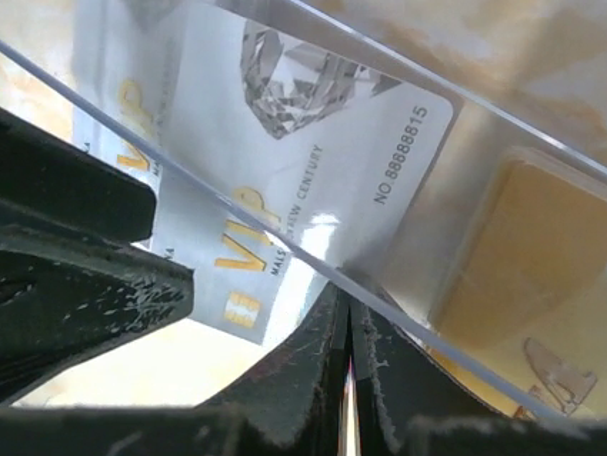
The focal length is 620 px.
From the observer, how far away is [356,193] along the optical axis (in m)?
0.138

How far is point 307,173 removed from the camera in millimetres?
141

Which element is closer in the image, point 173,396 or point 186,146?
point 186,146

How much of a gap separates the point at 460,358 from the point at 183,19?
0.327 ft

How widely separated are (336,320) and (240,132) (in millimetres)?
56

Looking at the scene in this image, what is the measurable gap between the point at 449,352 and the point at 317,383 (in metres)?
0.060

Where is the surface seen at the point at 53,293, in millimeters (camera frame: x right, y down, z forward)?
(-42, 11, 111)

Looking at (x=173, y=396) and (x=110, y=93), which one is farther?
(x=173, y=396)

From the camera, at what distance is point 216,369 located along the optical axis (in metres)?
0.210

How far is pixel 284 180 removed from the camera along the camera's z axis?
14.4 centimetres

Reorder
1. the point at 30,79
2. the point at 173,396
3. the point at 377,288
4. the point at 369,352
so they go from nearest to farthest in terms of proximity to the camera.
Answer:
1. the point at 369,352
2. the point at 377,288
3. the point at 30,79
4. the point at 173,396

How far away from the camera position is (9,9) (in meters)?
0.191

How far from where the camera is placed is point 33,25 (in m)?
0.187

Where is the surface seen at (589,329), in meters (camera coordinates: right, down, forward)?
(0.057, 0.020, 0.117)

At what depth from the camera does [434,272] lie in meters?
0.140

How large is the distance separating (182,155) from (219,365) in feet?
0.265

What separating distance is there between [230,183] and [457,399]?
0.294 feet

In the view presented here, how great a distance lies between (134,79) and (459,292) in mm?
96

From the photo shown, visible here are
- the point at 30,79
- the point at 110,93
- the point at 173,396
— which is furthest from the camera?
the point at 173,396

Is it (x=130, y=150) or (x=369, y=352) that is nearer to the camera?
(x=369, y=352)

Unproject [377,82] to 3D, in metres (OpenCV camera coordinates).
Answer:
(0.016, -0.030, 0.126)

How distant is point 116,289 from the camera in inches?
4.68

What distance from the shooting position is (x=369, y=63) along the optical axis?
0.126 meters
